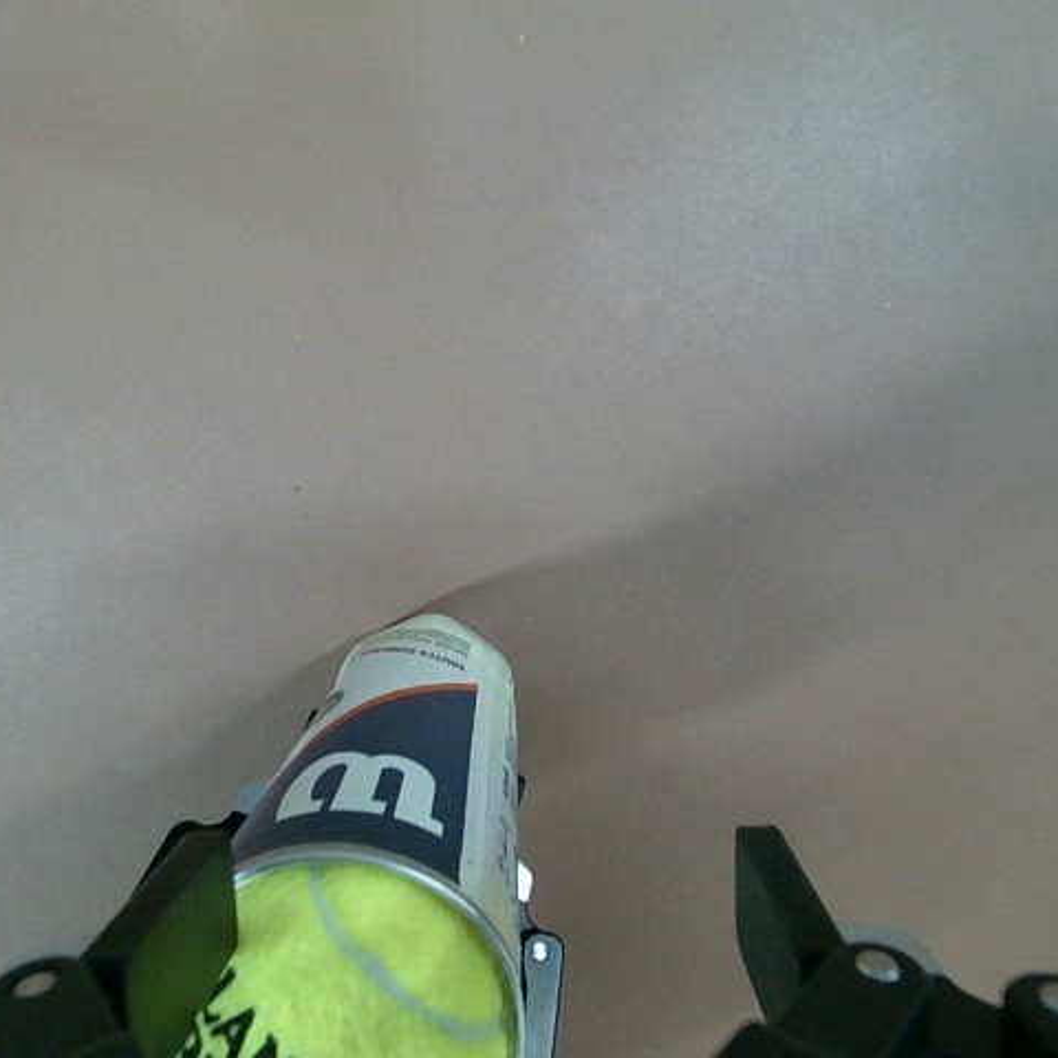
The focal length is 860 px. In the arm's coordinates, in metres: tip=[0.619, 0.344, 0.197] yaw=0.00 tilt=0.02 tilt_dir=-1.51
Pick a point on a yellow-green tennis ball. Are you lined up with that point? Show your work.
Yellow-green tennis ball: pixel (353, 959)
Going straight down, the gripper lands at: (511, 612)
Gap right in the picture ≈ -0.022 m
Gap up in the picture ≈ -0.011 m
Picture right, in the arm's axes = (cos(yaw), sin(yaw)) = (cos(0.00), sin(0.00)) = (1.000, 0.000)
Picture up, in the arm's axes = (-sin(yaw), cos(yaw)) = (0.000, 1.000)
Move = gap right · picture right + gap up · picture up = -0.022 · (1.000, 0.000) + (-0.011) · (0.000, 1.000) = (-0.022, -0.011) m
Target = tip + move = (0.619, 0.344) + (-0.022, -0.011) = (0.597, 0.333) m
Distance to move = √((-0.022)² + (-0.011)²) = 0.025 m
Lined up (within 0.02 m)? 0.025 ≥ 0.02, so no
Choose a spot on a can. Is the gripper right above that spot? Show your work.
Can: pixel (397, 781)
Going straight down, the gripper lands at: (511, 612)
Gap right in the picture ≈ -0.021 m
Gap up in the picture ≈ 0.001 m
Picture right, in the arm's axes = (cos(yaw), sin(yaw)) = (cos(0.00), sin(0.00)) = (1.000, 0.000)
Picture up, in the arm's axes = (-sin(yaw), cos(yaw)) = (0.000, 1.000)
Move = gap right · picture right + gap up · picture up = -0.021 · (1.000, 0.000) + 0.001 · (0.000, 1.000) = (-0.021, 0.001) m
Target = tip + move = (0.619, 0.344) + (-0.021, 0.001) = (0.598, 0.345) m
Distance to move = √((-0.021)² + 0.001²) = 0.021 m
Lined up (within 0.02 m)? 0.021 ≥ 0.02, so no
